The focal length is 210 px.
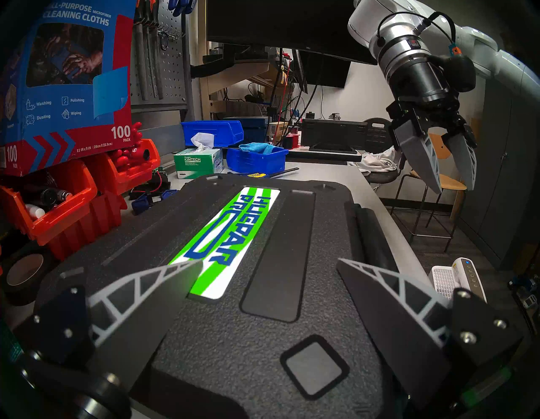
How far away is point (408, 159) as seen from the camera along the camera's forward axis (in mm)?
210

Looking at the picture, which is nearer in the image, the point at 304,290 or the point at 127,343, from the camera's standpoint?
the point at 127,343

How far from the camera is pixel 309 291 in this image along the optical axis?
101 millimetres

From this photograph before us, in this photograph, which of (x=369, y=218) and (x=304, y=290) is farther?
(x=369, y=218)

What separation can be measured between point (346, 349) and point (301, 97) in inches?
91.17

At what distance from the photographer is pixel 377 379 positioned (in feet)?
0.202

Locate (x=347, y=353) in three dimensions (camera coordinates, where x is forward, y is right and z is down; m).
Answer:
(0.073, 0.030, 0.056)

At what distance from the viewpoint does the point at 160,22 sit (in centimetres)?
46.6

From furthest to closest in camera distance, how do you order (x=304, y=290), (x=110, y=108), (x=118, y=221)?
(x=118, y=221), (x=110, y=108), (x=304, y=290)

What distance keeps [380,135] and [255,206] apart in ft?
6.419

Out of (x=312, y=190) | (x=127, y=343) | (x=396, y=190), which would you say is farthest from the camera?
(x=396, y=190)

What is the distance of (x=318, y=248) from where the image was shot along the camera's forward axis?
0.132 metres

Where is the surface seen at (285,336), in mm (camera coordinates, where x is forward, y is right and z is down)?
(80, 7, 52)

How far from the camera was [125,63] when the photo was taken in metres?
0.241

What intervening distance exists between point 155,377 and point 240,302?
0.046m

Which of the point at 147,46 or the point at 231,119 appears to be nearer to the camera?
the point at 147,46

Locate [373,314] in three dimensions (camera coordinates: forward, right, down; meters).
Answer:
(0.079, 0.043, 0.043)

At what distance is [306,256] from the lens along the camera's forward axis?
0.409 feet

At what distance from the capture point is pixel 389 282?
0.082 m

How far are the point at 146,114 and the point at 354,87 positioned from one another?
85.27 inches

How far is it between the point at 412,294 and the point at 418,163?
187mm

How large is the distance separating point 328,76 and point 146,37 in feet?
6.440

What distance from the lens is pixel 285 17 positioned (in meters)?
0.490
